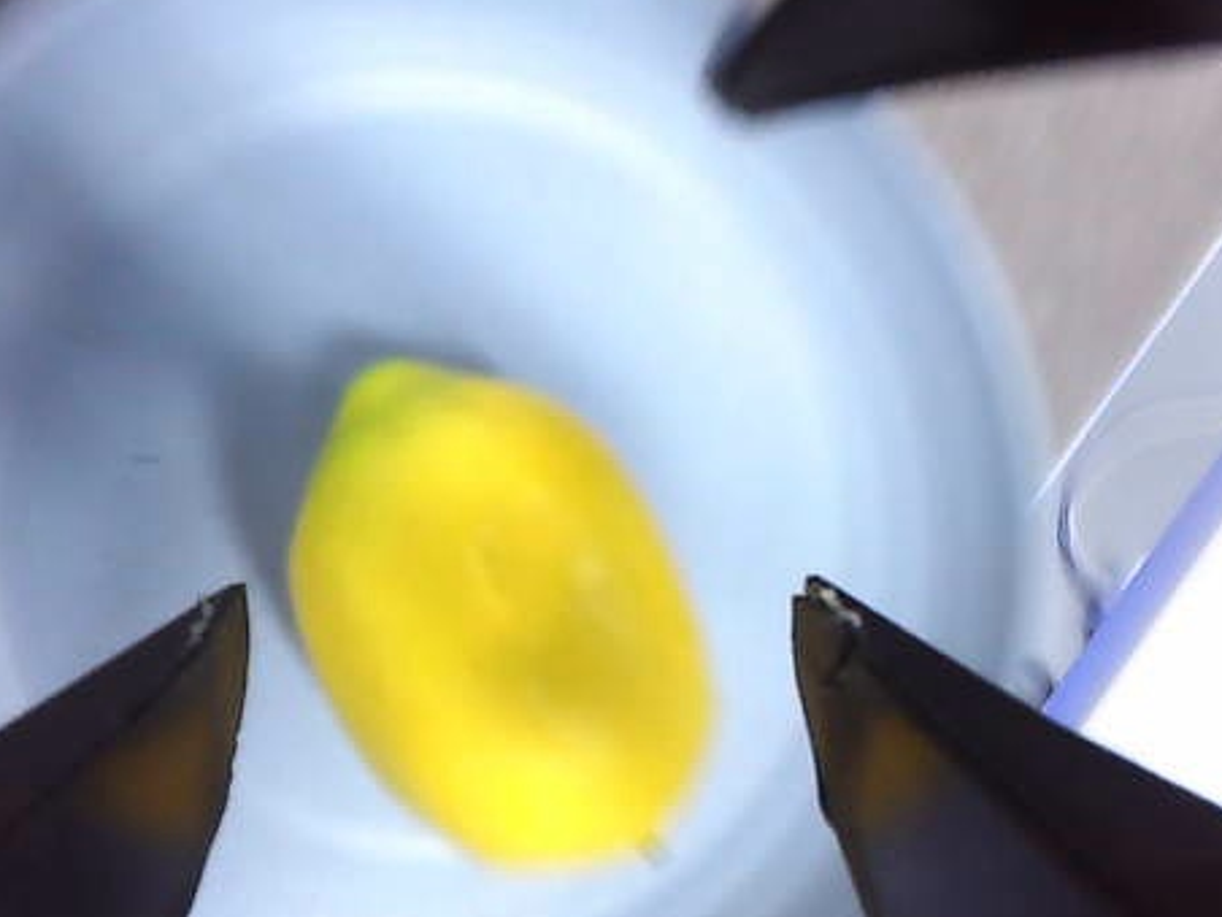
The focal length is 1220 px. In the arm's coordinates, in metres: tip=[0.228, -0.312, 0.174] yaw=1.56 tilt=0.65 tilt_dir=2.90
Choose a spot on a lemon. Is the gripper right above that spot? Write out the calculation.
Lemon: pixel (501, 642)
Where the gripper would land: (448, 693)
Offset right in the picture: about 0.009 m
Offset up in the picture: about 0.008 m
Picture right, in the arm's axes = (cos(yaw), sin(yaw)) = (cos(1.56), sin(1.56)) = (0.011, 1.000)
Picture up, in the arm's axes = (-sin(yaw), cos(yaw)) = (-1.000, 0.011)
Move = offset right * picture right + offset up * picture up = 0.009 * (0.011, 1.000) + 0.008 * (-1.000, 0.011) = (-0.008, 0.009) m
New position = tip + move = (0.228, -0.312) + (-0.008, 0.009) = (0.220, -0.303) m
Distance to move = sqrt((-0.008)^2 + 0.009^2) = 0.012 m
Lined up (within 0.02 m)? 0.012 < 0.02, so yes
